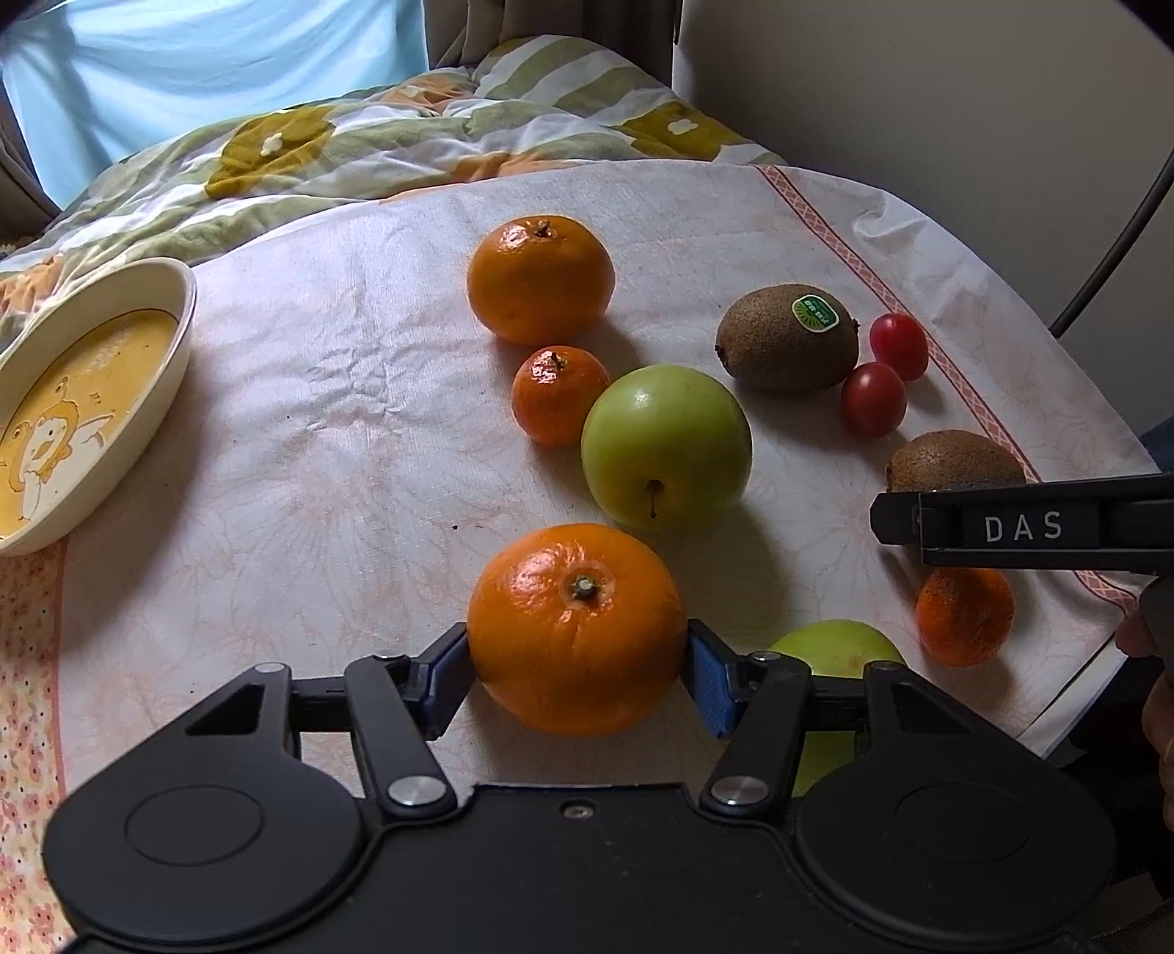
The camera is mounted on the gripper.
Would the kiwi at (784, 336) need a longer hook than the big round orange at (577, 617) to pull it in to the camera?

yes

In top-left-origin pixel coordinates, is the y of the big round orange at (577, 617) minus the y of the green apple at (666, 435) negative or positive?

positive

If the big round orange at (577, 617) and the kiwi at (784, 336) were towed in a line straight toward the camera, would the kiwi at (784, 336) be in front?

no

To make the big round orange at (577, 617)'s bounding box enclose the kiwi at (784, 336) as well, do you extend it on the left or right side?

right

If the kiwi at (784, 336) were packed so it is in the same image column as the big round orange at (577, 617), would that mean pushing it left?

yes

